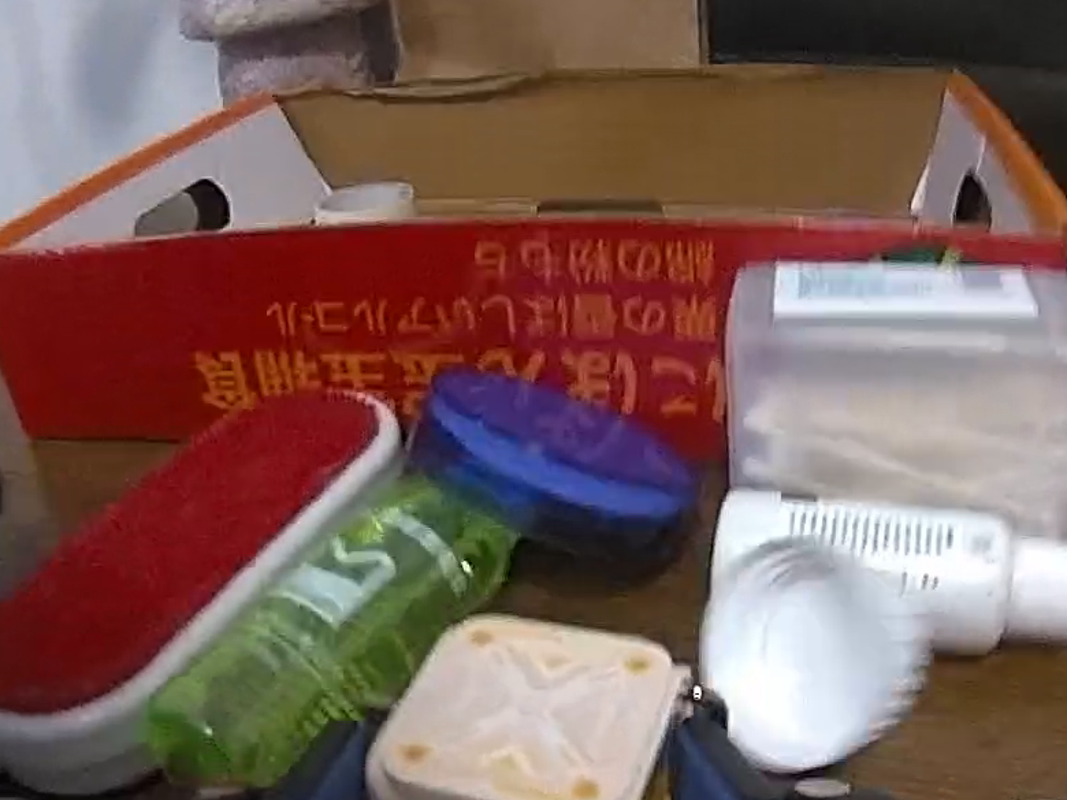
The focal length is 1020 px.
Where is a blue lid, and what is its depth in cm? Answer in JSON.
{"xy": [547, 460], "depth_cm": 20.2}
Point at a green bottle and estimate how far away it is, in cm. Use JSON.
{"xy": [341, 627], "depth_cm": 18.2}
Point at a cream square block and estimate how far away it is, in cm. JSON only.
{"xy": [525, 748], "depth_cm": 13.4}
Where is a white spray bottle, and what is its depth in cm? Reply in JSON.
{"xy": [929, 549], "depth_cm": 18.8}
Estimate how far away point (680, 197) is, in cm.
44.6
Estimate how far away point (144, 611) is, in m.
0.194
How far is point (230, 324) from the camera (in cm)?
27.6
